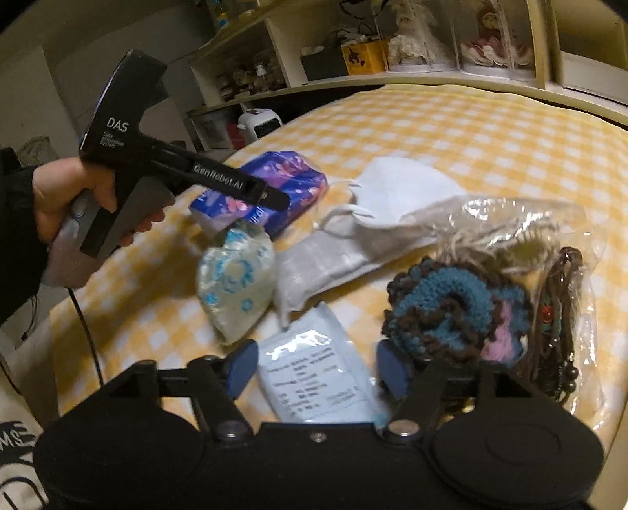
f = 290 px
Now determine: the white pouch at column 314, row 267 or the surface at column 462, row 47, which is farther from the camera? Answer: The more distant is the surface at column 462, row 47.
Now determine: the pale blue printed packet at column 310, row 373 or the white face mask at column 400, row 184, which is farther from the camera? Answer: The more distant is the white face mask.
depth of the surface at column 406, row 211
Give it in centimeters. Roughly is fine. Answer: Around 21 centimeters.
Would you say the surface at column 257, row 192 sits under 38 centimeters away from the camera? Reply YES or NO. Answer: YES
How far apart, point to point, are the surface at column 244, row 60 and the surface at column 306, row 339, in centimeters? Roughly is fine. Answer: Around 141 centimeters.
